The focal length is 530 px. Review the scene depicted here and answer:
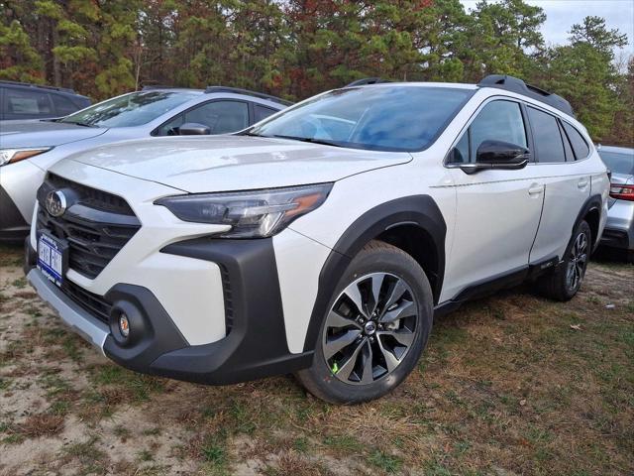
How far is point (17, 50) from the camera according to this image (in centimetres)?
1839

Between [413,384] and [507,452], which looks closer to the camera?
[507,452]

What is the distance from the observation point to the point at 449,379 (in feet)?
9.48

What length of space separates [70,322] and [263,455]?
987mm

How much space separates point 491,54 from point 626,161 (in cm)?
2228

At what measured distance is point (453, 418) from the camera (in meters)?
2.50

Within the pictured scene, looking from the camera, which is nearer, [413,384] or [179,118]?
[413,384]

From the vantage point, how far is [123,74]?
66.9ft

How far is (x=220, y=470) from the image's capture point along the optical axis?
203cm

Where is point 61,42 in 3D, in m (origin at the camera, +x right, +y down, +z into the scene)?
(-9.04, -6.93, 18.83)

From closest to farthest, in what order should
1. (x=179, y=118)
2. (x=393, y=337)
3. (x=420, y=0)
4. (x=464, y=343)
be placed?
(x=393, y=337) → (x=464, y=343) → (x=179, y=118) → (x=420, y=0)

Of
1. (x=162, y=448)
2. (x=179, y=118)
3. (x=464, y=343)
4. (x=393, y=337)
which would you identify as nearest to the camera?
(x=162, y=448)

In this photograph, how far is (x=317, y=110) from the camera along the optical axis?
11.7 feet

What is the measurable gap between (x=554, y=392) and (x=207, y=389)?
183cm

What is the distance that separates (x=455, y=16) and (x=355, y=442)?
2747cm

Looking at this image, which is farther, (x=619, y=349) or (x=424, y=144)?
(x=619, y=349)

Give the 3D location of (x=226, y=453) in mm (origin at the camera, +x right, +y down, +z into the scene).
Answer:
(-362, 861, 2125)

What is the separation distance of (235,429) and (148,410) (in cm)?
43

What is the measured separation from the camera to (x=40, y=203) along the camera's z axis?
269 cm

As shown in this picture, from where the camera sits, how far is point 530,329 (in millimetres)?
3770

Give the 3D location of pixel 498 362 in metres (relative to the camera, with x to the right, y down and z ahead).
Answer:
(1.08, 0.74, 3.17)

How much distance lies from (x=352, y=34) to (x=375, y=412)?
20.5 metres

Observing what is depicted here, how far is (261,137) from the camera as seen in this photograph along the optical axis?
10.8 ft
